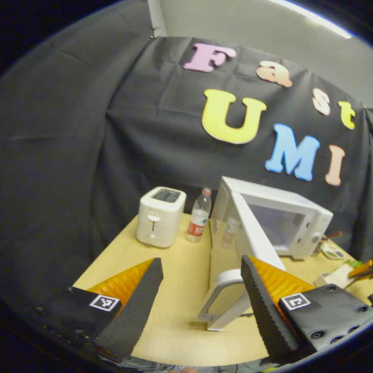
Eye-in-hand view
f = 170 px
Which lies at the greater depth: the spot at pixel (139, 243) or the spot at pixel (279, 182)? The spot at pixel (279, 182).
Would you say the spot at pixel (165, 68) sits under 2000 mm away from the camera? Yes.
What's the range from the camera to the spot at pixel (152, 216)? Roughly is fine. 495 mm.
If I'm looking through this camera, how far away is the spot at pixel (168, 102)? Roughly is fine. 779 mm.
